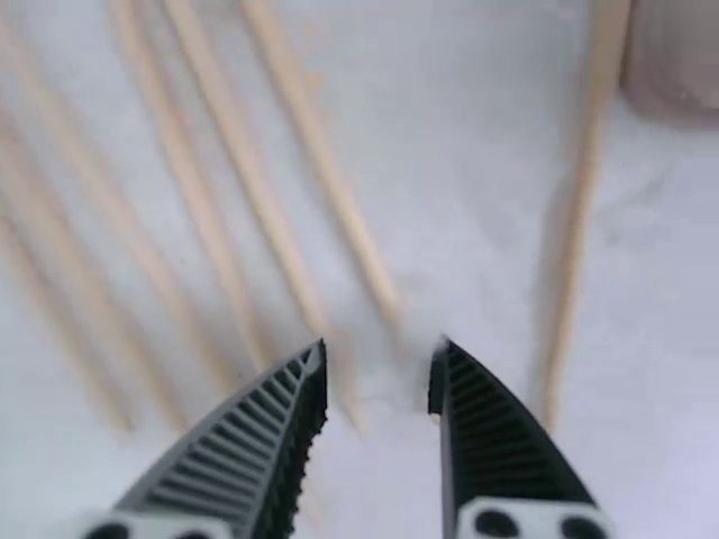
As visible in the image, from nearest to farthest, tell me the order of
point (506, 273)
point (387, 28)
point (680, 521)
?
point (387, 28)
point (506, 273)
point (680, 521)

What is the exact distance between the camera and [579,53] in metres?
0.106

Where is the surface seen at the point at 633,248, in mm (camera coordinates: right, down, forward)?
(66, -5, 123)

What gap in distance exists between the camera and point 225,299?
0.131 m

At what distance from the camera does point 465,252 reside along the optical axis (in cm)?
12.5

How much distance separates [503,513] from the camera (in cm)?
7.5

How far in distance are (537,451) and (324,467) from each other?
8.2cm

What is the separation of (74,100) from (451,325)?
103mm

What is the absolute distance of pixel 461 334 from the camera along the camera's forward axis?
5.29 inches

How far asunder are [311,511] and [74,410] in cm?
7.7

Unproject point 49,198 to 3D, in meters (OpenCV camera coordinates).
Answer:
(-0.074, -0.017, 0.121)

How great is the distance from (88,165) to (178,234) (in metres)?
0.025

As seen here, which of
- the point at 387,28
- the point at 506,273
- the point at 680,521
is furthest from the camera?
the point at 680,521

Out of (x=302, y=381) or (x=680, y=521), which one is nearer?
(x=302, y=381)

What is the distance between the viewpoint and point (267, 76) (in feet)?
0.358

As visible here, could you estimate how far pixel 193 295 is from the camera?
131mm

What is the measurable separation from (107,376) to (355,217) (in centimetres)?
8.3

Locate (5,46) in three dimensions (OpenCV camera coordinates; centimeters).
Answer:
(-7.5, -4.7, 10.7)

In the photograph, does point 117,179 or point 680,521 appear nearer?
point 117,179

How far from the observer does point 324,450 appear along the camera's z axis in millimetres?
151

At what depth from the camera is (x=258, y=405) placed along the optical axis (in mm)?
103

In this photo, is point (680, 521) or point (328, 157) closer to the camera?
point (328, 157)

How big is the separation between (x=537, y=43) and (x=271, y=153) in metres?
0.061
